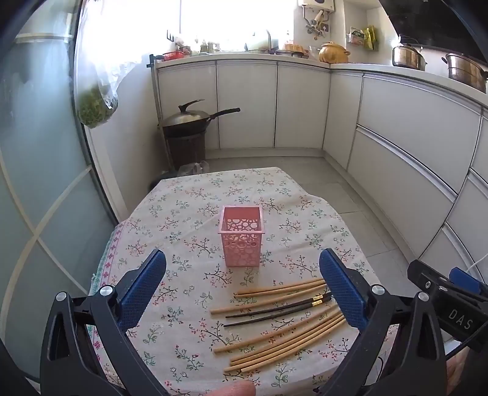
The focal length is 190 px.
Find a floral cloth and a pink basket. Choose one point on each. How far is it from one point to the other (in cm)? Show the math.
Floral cloth: at (175, 336), depth ≈ 23.6 cm
Pink basket: at (241, 248), depth ≈ 32.7 cm
Difference in the image plane ≈ 17.8 cm
Depth difference = 32.7 − 23.6 = 9.1 cm
Straight-line distance = √(difference in the image plane² + depth difference²) = √(17.8² + 9.1²) = 20.0 cm
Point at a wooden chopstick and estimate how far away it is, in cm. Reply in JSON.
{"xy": [231, 308], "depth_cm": 28.6}
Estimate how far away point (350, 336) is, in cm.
21.9
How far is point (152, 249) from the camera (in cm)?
39.2
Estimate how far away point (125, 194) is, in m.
0.71
